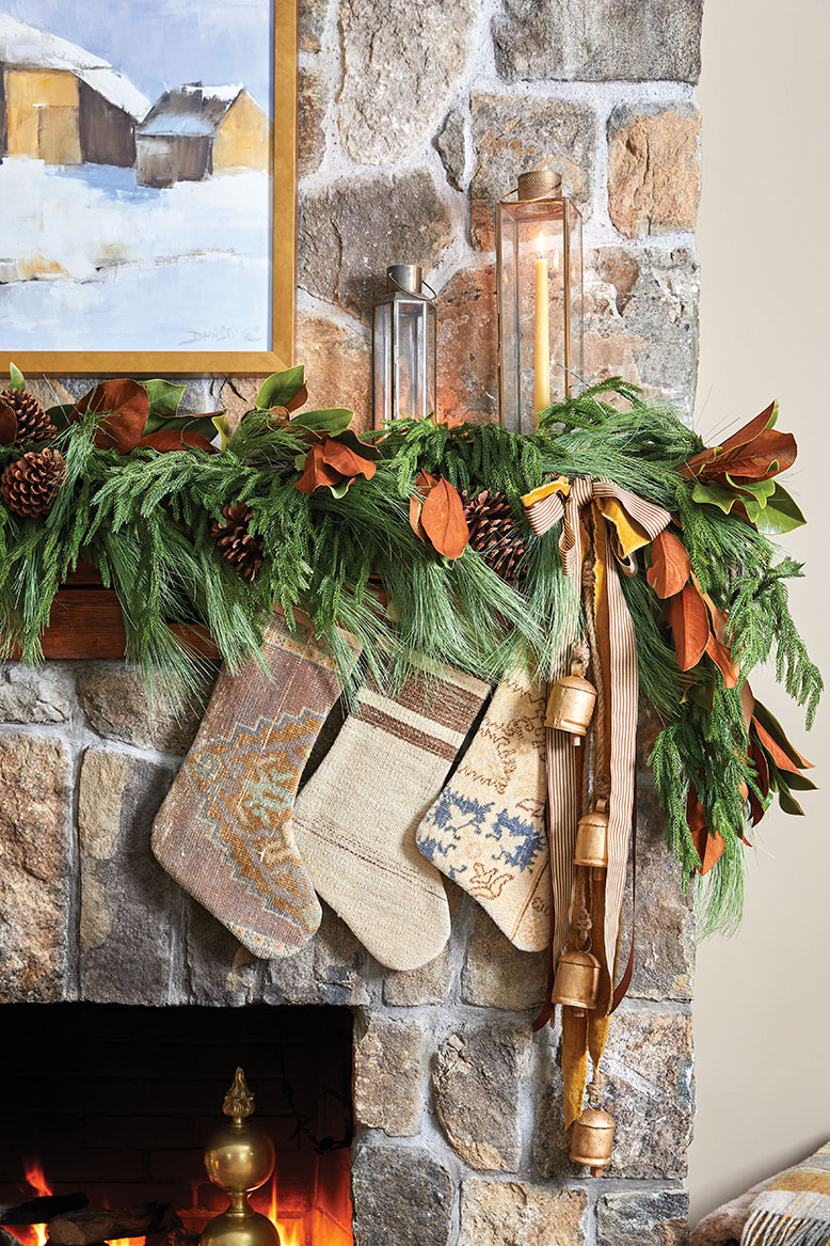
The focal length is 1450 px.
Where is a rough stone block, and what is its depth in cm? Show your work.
Pixel: (124, 883)
Endpoints: (116, 756), (128, 1004)
Apparent span = sqrt((128 - 116)^2 + (1004 - 756)^2) = 248 px
Real span ≈ 34.8 cm
Depth = focal length * real span / apparent span = 1450 * 34.8 / 248 = 203.5 cm
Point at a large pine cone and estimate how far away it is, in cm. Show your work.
Pixel: (496, 535)
Endpoints: (478, 493), (517, 582)
Apparent span = sqrt((517 - 478)^2 + (582 - 493)^2) = 97 px
Real span ≈ 13.0 cm
Depth = focal length * real span / apparent span = 1450 * 13.0 / 97 = 194.3 cm
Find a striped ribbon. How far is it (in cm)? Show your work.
Pixel: (616, 687)
Endpoints: (601, 482), (608, 1005)
Apparent span = sqrt((608 - 601)^2 + (1005 - 482)^2) = 523 px
Real span ≈ 70.5 cm
Depth = focal length * real span / apparent span = 1450 * 70.5 / 523 = 195.5 cm
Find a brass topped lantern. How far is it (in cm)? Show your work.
Pixel: (538, 299)
Endpoints: (532, 431), (540, 170)
Apparent span = sqrt((540 - 532)^2 + (431 - 170)^2) = 261 px
Real span ≈ 38.5 cm
Depth = focal length * real span / apparent span = 1450 * 38.5 / 261 = 213.9 cm
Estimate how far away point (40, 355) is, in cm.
223.7
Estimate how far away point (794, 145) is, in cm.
252.4
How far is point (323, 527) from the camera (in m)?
1.948
